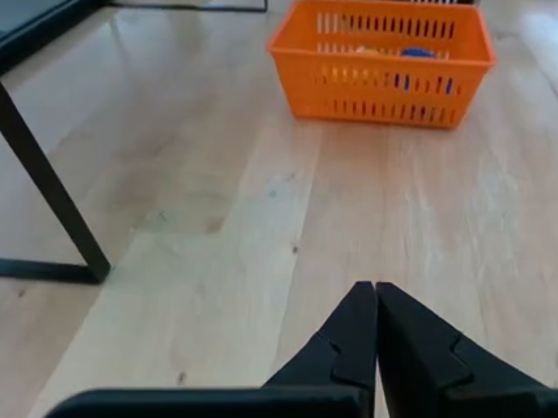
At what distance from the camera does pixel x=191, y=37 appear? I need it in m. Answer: It's 0.482 metres away.
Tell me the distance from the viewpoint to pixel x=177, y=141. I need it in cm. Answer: The depth is 33.1 centimetres.
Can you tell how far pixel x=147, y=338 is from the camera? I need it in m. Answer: Its depth is about 0.207 metres.
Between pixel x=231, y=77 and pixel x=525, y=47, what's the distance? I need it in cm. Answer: That's roughly 30.5 centimetres.
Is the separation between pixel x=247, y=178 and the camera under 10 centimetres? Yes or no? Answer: No
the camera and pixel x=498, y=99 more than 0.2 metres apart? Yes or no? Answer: Yes
